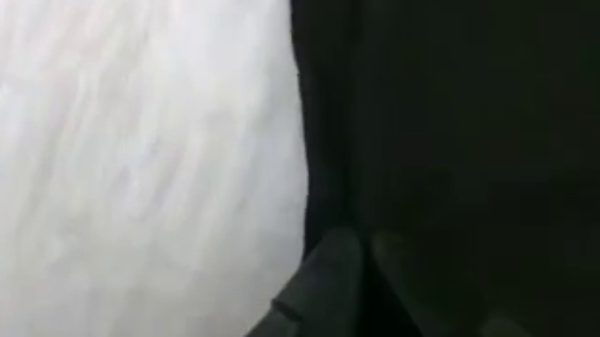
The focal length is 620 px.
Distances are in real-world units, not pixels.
Question: Let me check the distance from pixel (462, 27) to pixel (195, 319). Round it.
Answer: ~8 cm

Question: What's the range from the camera to pixel (440, 248)? Round it.
Answer: ~12 cm

Question: In this picture, how far from the camera is pixel (275, 266)? Round it.
Answer: ~12 cm

Question: Is the gap between the camera and pixel (122, 199) smaller than 20 cm? Reply YES or NO.
Answer: YES

Question: Pixel (195, 319) is how far from the camera? Round it.
Answer: ~12 cm

Question: Next, the distance between pixel (343, 220) and pixel (122, 199). Round it.
Answer: ~4 cm

Question: camera to pixel (462, 27) distance pls
Round it.
Answer: ~13 cm

Question: What is the distance between the camera and pixel (343, 220)? Round it.
Answer: ~12 cm

